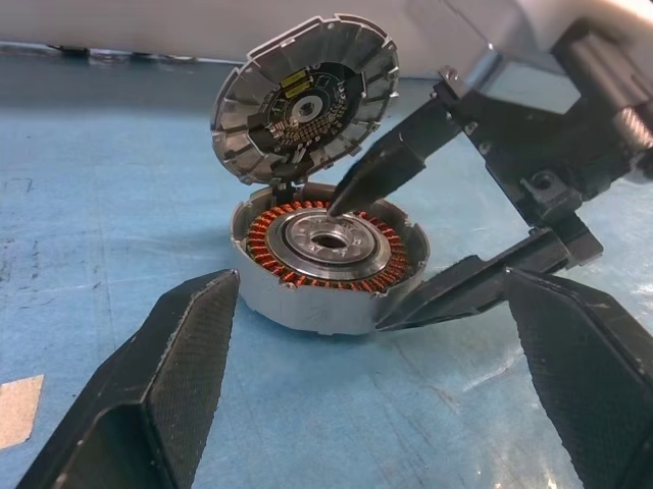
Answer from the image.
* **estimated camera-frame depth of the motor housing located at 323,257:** 18 cm
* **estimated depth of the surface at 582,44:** 9 cm
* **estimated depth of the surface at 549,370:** 8 cm
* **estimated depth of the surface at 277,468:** 12 cm
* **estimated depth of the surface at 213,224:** 24 cm
